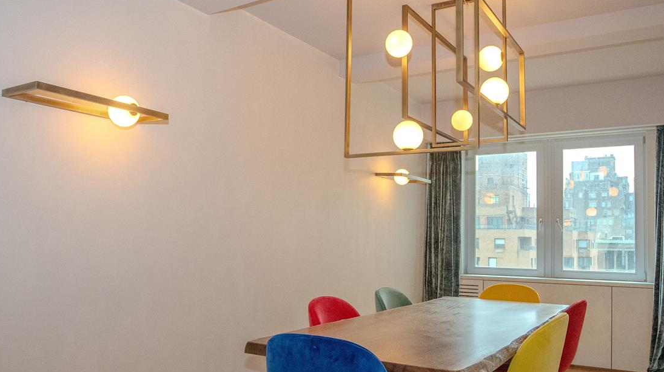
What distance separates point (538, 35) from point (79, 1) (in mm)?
3035

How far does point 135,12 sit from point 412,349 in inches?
90.2

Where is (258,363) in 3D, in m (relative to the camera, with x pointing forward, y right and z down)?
(3.84, -0.51, 1.22)

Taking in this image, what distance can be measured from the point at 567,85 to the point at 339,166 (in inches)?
101

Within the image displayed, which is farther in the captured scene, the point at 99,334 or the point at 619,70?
the point at 619,70

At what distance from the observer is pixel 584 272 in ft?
19.2

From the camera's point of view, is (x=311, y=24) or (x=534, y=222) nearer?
(x=311, y=24)

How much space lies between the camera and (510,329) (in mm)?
2843

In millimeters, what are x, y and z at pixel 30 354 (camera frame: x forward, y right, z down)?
(2511, -1376, 766)

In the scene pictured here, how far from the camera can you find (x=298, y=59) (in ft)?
14.6

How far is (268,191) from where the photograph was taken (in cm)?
408

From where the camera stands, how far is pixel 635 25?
3.92 meters

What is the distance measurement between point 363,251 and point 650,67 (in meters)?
2.96

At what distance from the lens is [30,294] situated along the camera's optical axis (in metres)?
2.54

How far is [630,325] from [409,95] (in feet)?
10.2

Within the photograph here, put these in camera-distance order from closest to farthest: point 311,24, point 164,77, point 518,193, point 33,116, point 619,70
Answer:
point 33,116 → point 164,77 → point 311,24 → point 619,70 → point 518,193

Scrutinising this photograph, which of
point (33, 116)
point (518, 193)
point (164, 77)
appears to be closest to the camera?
point (33, 116)

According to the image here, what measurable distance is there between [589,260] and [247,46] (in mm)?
4049

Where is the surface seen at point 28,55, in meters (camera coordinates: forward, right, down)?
(2.60, -1.39, -0.59)

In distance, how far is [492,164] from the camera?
6.44 metres

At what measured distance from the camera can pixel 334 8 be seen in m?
3.90

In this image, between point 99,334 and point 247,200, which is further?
point 247,200

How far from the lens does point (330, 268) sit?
15.6 ft
